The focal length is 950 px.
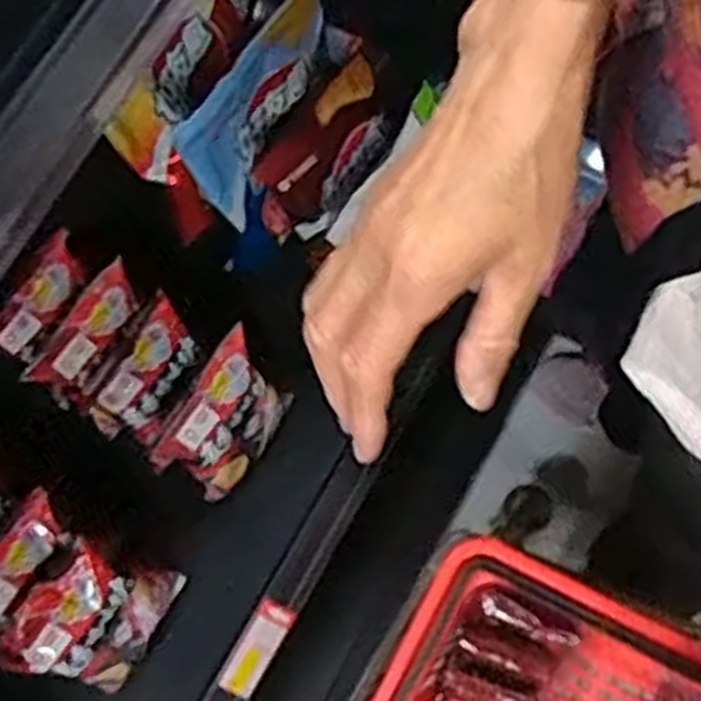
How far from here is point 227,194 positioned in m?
0.920

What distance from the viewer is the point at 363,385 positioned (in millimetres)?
375

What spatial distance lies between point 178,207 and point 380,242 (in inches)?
26.42

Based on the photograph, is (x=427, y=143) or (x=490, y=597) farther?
(x=490, y=597)

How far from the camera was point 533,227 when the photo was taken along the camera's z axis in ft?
1.170

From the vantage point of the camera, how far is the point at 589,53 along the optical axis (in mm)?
351

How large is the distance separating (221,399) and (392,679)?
0.343m

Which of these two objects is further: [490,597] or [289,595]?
[289,595]

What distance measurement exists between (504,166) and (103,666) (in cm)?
66.1

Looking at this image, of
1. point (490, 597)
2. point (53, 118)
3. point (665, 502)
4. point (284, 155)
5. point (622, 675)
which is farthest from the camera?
point (665, 502)

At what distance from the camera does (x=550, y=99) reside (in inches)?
13.69

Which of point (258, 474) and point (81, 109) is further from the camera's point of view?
point (258, 474)

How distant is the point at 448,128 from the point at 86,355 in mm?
611

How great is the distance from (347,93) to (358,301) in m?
0.556

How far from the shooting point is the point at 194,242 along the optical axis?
103.0 centimetres

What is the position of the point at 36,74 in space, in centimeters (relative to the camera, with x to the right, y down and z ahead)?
(-14.2, -12.5, 45.6)

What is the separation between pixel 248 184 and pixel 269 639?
0.439 m

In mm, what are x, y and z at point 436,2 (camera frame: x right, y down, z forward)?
(102, -405, 1132)

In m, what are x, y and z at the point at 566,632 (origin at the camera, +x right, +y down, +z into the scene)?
(0.149, 0.194, 0.637)

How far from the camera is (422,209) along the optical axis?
354 millimetres

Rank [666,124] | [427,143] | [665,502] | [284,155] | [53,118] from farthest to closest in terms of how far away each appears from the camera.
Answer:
[665,502]
[284,155]
[53,118]
[666,124]
[427,143]

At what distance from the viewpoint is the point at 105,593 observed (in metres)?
0.816

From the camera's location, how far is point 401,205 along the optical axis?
14.21 inches
